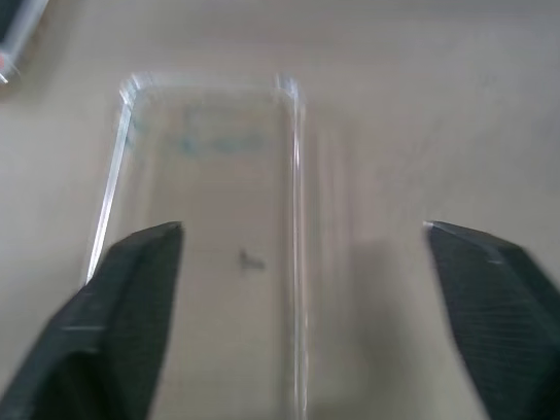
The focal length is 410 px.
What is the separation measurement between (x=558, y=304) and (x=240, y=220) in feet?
0.251

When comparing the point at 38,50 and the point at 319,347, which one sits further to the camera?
the point at 38,50

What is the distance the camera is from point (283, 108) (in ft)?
0.439

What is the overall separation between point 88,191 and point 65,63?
0.053m

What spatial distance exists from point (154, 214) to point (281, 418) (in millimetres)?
64

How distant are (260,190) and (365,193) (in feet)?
0.103

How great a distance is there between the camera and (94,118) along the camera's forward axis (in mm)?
130

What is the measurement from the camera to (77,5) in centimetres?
15.2

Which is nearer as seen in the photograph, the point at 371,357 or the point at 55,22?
the point at 371,357

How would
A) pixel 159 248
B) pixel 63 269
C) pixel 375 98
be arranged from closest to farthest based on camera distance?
pixel 159 248 < pixel 63 269 < pixel 375 98

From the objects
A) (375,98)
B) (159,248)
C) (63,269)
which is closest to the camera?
(159,248)

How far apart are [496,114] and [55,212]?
142 mm

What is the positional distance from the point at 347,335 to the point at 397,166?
0.055 metres

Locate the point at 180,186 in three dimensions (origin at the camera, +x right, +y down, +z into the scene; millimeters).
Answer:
(-30, -7, 121)

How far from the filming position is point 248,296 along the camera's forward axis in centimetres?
10.6

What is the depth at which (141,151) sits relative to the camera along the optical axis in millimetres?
125

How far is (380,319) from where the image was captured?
10.5 centimetres

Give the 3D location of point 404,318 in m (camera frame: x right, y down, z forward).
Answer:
(0.032, 0.028, 0.106)

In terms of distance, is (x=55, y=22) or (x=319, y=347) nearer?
(x=319, y=347)

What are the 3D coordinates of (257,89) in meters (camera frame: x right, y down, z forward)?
(-0.007, -0.041, 0.137)

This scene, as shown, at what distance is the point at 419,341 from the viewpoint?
103mm

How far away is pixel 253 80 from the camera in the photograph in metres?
0.138

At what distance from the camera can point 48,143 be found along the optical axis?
12.4 cm
